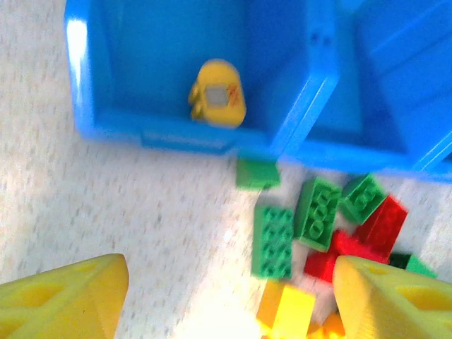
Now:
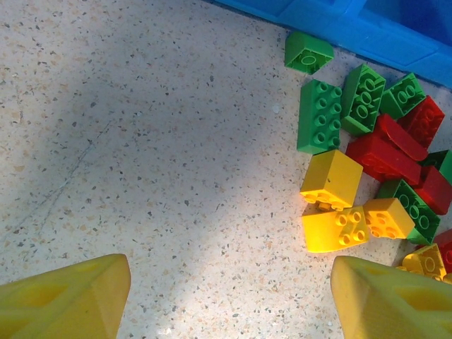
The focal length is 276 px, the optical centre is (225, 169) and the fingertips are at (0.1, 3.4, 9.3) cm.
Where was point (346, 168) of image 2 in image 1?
[296, 302]
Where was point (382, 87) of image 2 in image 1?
[338, 196]
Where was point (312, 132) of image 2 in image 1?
[262, 264]
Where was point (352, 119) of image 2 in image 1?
[306, 239]
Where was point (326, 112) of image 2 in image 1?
[276, 240]
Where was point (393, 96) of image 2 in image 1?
[351, 203]
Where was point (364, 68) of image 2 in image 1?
[318, 180]
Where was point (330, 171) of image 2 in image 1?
[279, 309]
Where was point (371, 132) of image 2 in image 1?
[326, 250]
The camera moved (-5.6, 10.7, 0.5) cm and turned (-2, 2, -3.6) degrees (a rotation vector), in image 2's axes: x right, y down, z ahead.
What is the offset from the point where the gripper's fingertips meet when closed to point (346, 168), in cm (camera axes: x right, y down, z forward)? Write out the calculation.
Same point in image 1: (296, 302)
Lens distortion: small
Corrected for the turn = (296, 302) rotated by (2, -2, 3.6) degrees = (277, 293)
Parallax in y = 293 − 168 = 125 px
Pixels from centre = 293 − 169 = 124 px
Depth = (focal length × move down − pixels from centre × move ahead) ÷ parallax = (276 × 10.7 − 124 × 0.5) ÷ 125 = (2953.2 − 62) ÷ 125 = 2891.2 ÷ 125 = 23.1 cm
Right of the camera = (x − centre x) × depth ÷ focal length = (346 − 225) × 23.1 ÷ 276 = 10.1 cm
Down from the camera = (y − centre y) × depth ÷ focal length = (168 − 169) × 23.1 ÷ 276 = -0.1 cm
From the fingertips = (right, down, depth) − fingertips = (10.1, -0.1, 23.1) − (0.1, 3.4, 9.3) = (10.0, -3.5, 13.8) cm
Between the fingers? no
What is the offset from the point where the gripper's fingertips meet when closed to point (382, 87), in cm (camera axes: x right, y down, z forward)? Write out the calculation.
Same point in image 1: (338, 196)
Lens distortion: small
Corrected for the turn = (338, 196) rotated by (2, -2, 3.6) degrees = (325, 193)
Parallax in y = 193 − 87 = 106 px
Pixels from centre = 193 − 169 = 24 px
Depth = (focal length × move down − pixels from centre × move ahead) ÷ parallax = (276 × 10.7 − 24 × 0.5) ÷ 106 = (2953.2 − 12) ÷ 106 = 2941.2 ÷ 106 = 27.7 cm
Right of the camera ≈ 15.9 cm
Down from the camera ≈ -8.3 cm
From the fingertips = (right, down, depth) − fingertips = (15.9, -8.3, 27.7) − (0.1, 3.4, 9.3) = (15.8, -11.7, 18.4) cm
Between the fingers? no
